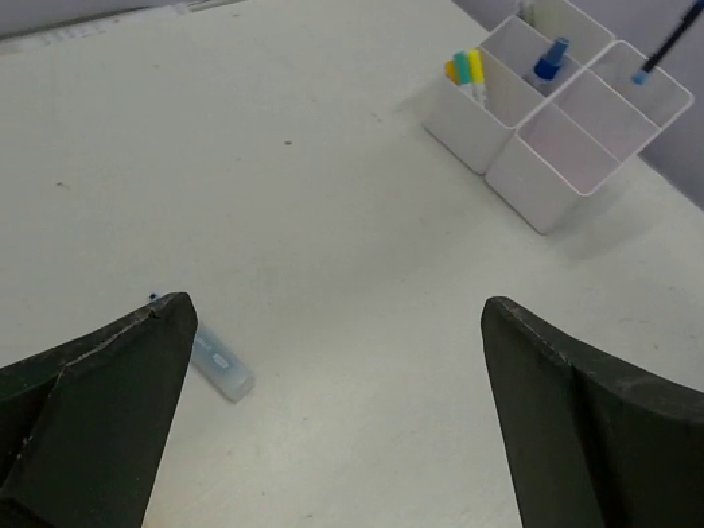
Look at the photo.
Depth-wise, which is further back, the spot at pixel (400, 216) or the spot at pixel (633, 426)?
The spot at pixel (400, 216) is the farther one.
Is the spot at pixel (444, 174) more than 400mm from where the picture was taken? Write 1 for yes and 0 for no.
1
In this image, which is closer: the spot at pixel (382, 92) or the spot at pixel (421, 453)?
I'd say the spot at pixel (421, 453).
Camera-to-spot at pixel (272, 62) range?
It's 584mm away.
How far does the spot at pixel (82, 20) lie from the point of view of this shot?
I'd estimate 566mm.
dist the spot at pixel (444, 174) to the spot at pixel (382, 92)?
It's about 129mm.
